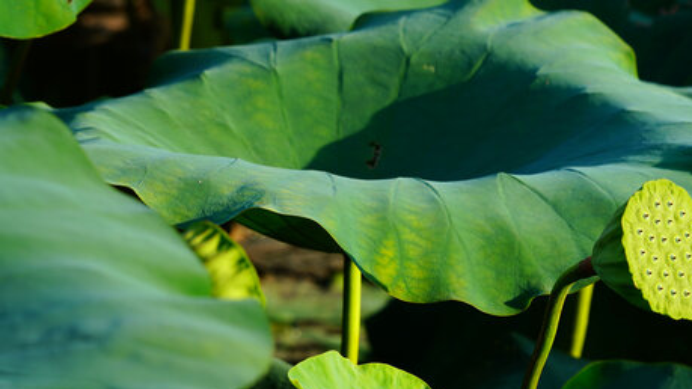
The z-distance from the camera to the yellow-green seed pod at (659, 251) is 122 cm.
